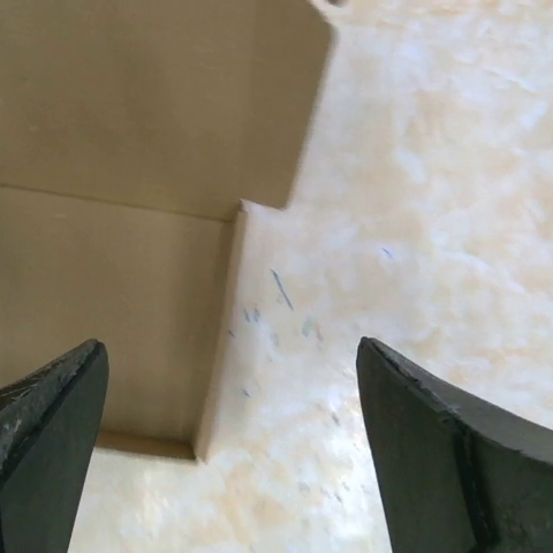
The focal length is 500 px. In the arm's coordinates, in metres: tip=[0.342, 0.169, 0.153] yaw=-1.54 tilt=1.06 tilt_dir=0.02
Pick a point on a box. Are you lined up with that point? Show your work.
Box: at (84, 121)
Where the gripper would land if lowered straight down: (233, 362)
Error right in the picture: about -0.068 m
Error up in the picture: about 0.104 m
Picture right, in the arm's axes = (cos(yaw), sin(yaw)) = (cos(-1.54), sin(-1.54)) = (0.031, -1.000)
Picture up, in the arm's axes = (-sin(yaw), cos(yaw)) = (1.000, 0.031)
Move = error right * picture right + error up * picture up = -0.068 * (0.031, -1.000) + 0.104 * (1.000, 0.031) = (0.102, 0.071) m
Goal = tip + move = (0.342, 0.169) + (0.102, 0.071) = (0.444, 0.240) m
Distance to move = sqrt(0.102^2 + 0.071^2) = 0.124 m
Lined up (within 0.02 m)? 0.124 >= 0.02, so no
